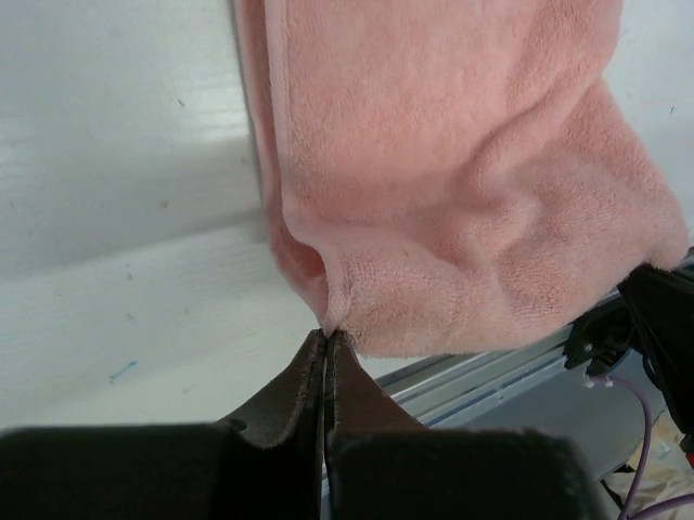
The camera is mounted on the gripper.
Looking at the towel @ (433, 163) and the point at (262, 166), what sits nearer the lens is the point at (262, 166).
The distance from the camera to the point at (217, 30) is fifteen centimetres.
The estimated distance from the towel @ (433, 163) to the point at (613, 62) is fourteen centimetres.
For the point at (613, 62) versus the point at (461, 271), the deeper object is the point at (613, 62).
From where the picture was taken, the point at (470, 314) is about sixteen centimetres away.
